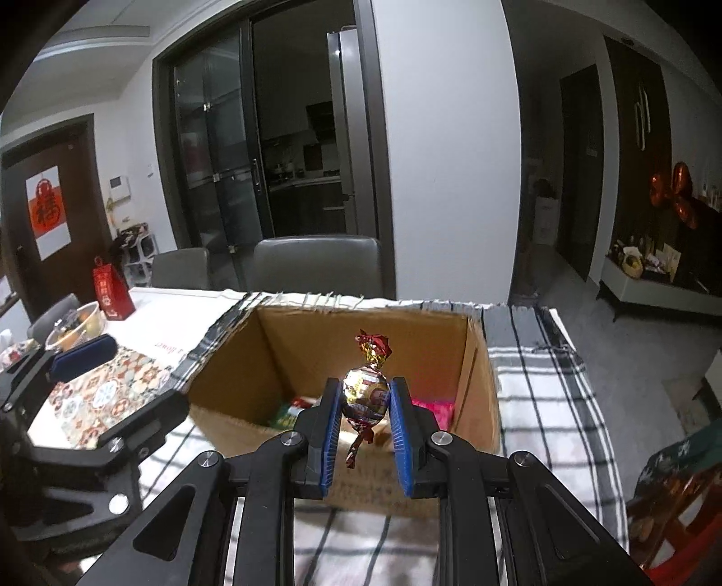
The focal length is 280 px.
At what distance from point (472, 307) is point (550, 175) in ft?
10.325

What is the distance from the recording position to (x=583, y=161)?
178.2 cm

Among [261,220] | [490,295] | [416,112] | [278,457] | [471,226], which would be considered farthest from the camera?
[261,220]

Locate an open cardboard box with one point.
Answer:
[474,387]

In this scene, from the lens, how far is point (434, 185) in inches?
43.63

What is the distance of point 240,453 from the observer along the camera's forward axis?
0.625 feet

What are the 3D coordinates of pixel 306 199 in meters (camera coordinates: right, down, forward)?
(-0.743, -1.411, 3.282)

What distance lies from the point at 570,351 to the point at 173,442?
63.6cm

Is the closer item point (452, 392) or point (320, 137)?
point (452, 392)

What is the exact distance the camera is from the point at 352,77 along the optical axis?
1.029 m

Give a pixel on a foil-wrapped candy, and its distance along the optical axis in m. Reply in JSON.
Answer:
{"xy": [366, 394], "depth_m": 0.112}

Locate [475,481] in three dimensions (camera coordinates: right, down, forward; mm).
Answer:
(28, 44, 58)

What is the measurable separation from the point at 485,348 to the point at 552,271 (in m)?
2.654

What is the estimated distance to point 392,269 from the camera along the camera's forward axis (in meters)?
1.387

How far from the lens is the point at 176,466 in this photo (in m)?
0.262

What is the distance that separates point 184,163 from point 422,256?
1.692 meters

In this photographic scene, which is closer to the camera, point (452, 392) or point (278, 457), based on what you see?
point (278, 457)

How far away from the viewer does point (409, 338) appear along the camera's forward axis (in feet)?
0.881

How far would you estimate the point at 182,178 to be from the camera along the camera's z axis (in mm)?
1470
